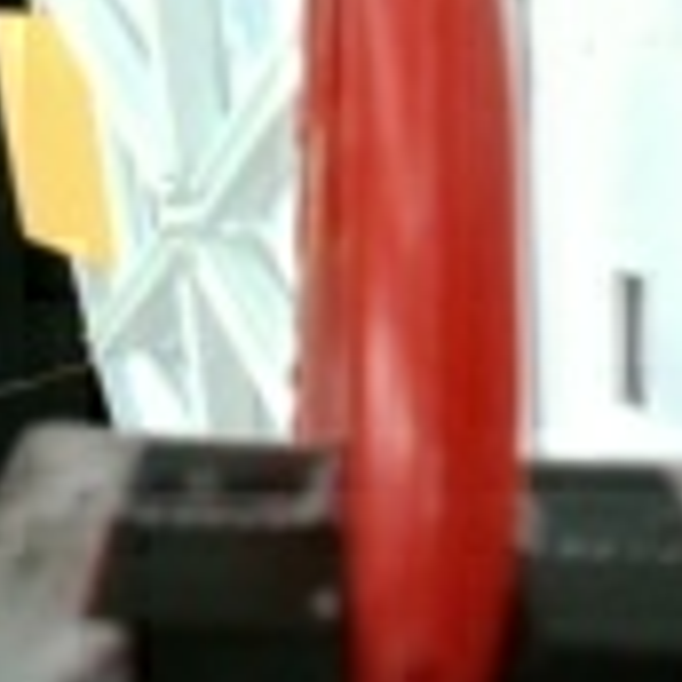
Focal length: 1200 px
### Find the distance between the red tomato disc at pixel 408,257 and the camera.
2.0 in

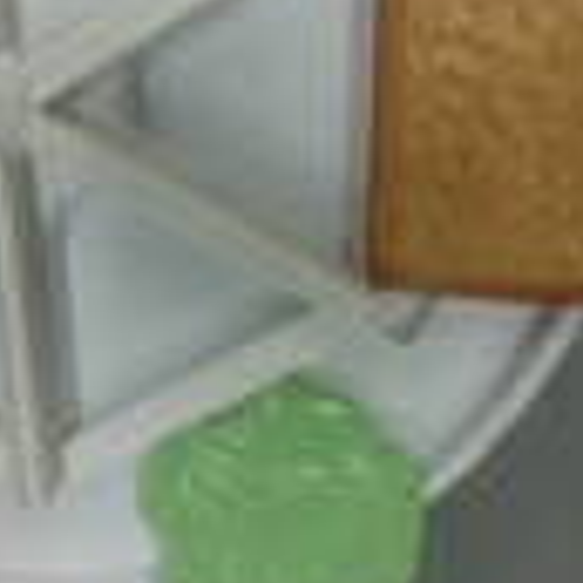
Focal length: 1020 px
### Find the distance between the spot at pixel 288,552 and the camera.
9.8 in

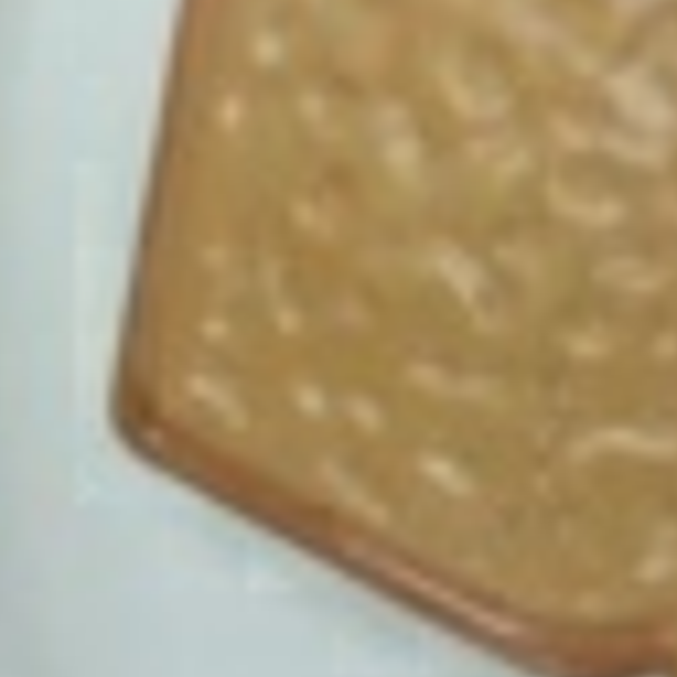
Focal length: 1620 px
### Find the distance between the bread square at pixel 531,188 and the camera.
4.6 in

